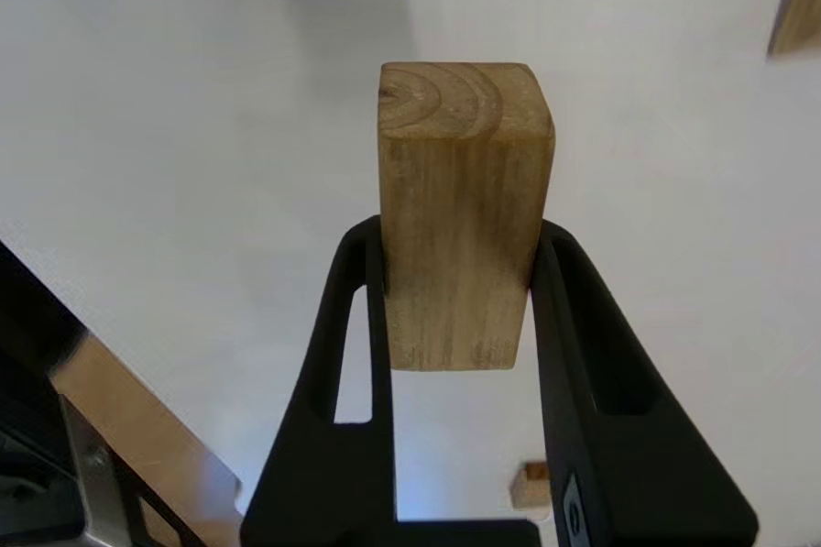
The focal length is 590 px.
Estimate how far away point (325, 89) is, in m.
0.188
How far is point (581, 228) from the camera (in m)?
0.249
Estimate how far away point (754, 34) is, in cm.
18.8
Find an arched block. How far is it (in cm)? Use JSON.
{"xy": [459, 208], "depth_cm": 10.0}
